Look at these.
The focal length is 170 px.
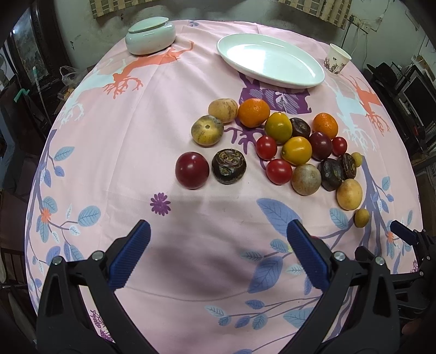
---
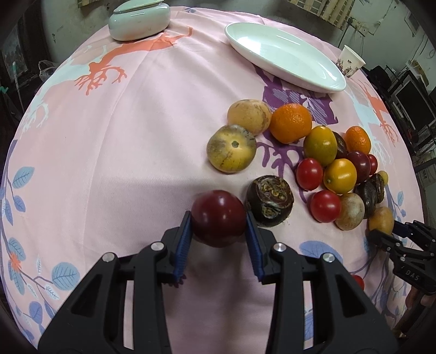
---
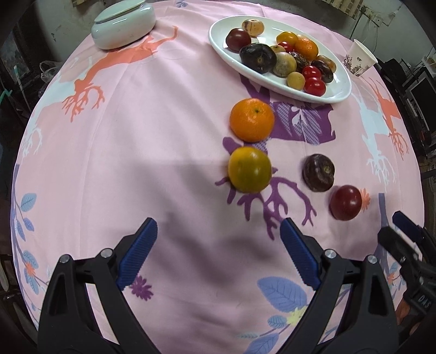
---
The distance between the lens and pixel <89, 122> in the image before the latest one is 140 millimeters.
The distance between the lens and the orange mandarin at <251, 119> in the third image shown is 145 millimeters.
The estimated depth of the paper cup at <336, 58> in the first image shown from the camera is 278 millimeters.
